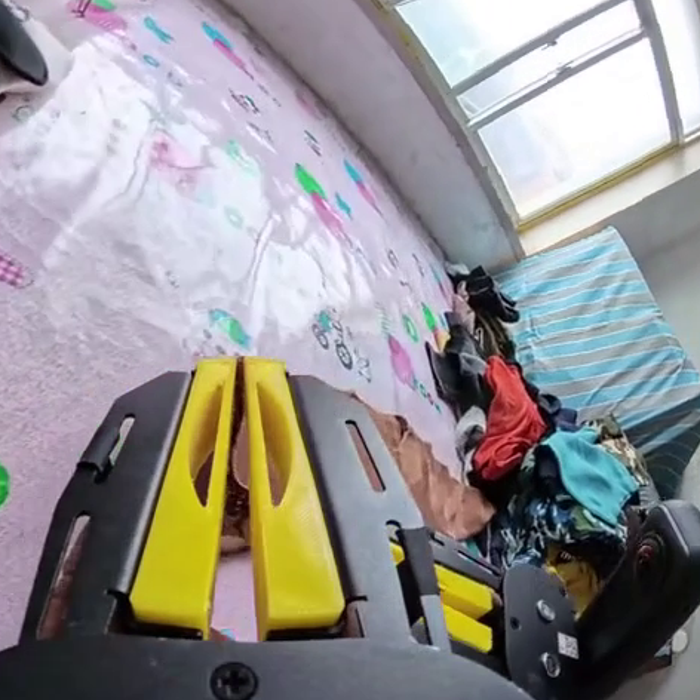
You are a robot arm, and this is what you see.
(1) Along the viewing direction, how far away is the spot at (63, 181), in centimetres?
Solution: 35.4 centimetres
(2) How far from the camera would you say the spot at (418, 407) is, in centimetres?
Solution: 101.7 centimetres
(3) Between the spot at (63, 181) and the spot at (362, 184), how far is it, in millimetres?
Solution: 1264 millimetres
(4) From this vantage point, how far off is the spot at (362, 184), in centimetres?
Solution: 149.2 centimetres
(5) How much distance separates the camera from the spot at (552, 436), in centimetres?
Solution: 137.0 centimetres
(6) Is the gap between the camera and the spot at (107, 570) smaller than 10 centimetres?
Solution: yes
